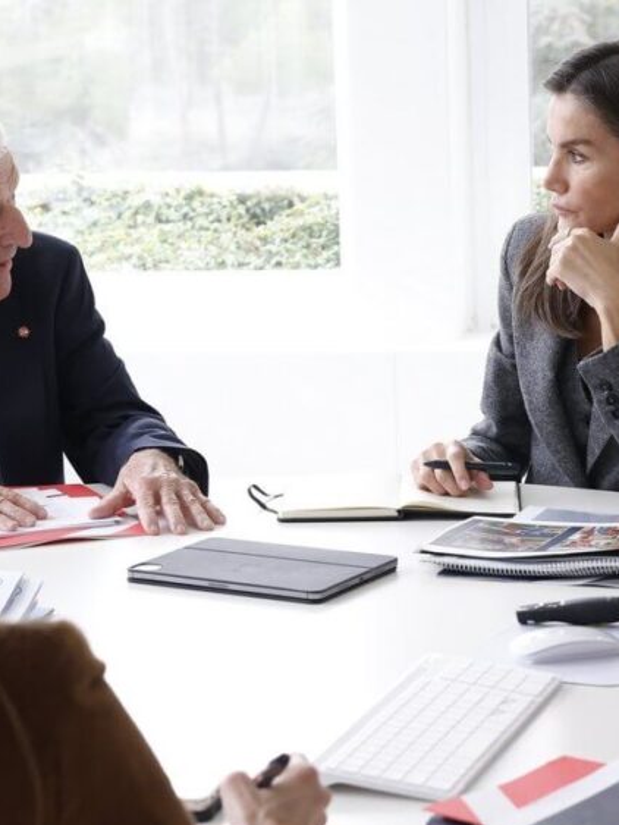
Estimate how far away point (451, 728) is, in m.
1.701
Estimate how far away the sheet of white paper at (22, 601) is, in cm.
213.1
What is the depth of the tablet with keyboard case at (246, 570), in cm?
231.6
